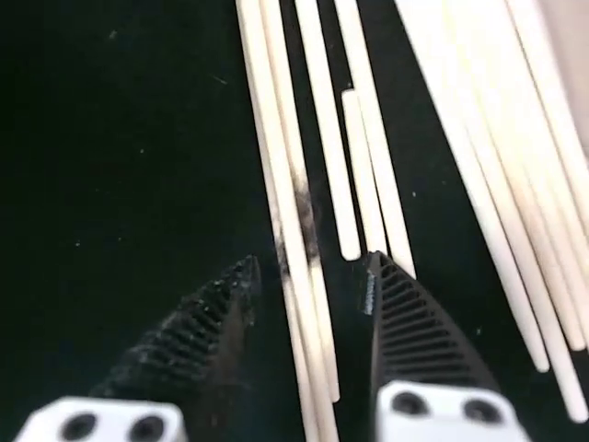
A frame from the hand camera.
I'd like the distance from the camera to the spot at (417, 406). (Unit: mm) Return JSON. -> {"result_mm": 77}
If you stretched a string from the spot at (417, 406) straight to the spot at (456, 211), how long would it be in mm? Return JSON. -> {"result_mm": 71}
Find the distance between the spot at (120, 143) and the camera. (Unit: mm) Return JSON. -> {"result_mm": 126}
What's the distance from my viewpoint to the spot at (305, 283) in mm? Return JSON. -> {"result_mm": 131}
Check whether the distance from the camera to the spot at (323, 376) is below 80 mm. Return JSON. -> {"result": false}
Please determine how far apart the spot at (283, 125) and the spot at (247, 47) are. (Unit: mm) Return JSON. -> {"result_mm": 24}
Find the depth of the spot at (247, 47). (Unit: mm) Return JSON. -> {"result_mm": 121}
